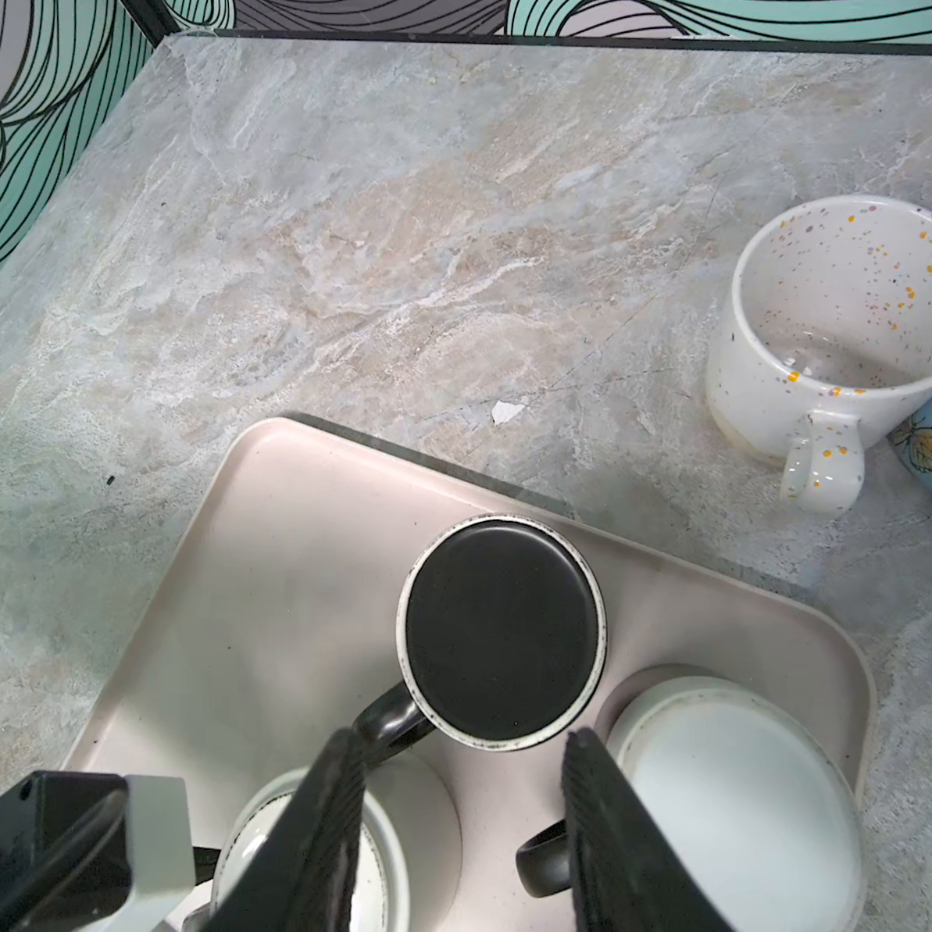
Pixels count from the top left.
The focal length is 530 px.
[request] If the image were rotated by 180 degrees, would the inverted black mug seen at <500, 626> lie to the right or left of the speckled mug seen at <848, 301>?
1. right
2. left
[reply] 1
[request] If a gripper meant to grasp the rightmost of the inverted black mug seen at <500, 626> or the speckled mug seen at <848, 301> in the image slipped onto the other one, which did it end up grasping?
1. the inverted black mug
2. the speckled mug
[reply] 1
